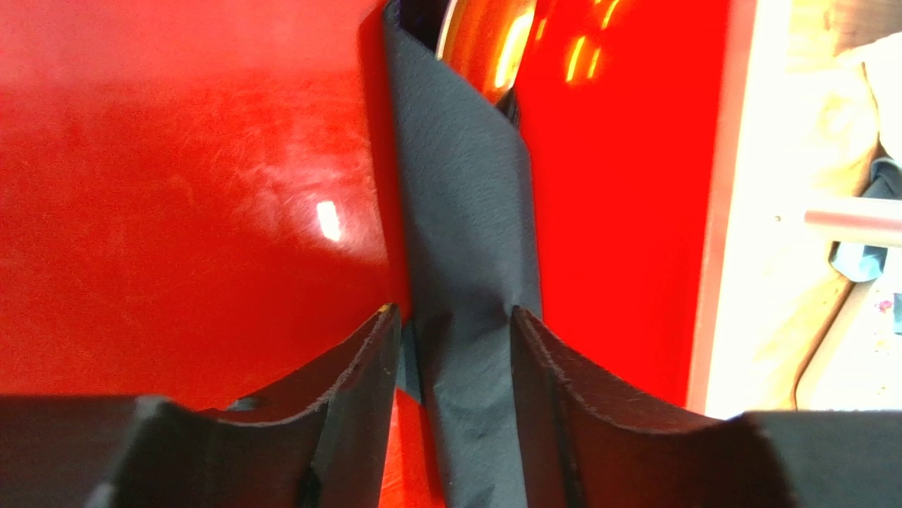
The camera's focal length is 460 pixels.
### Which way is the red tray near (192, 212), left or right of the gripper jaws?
left

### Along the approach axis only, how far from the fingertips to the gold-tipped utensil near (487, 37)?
0.065 meters

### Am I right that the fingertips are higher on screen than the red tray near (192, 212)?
no

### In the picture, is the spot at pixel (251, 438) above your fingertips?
no

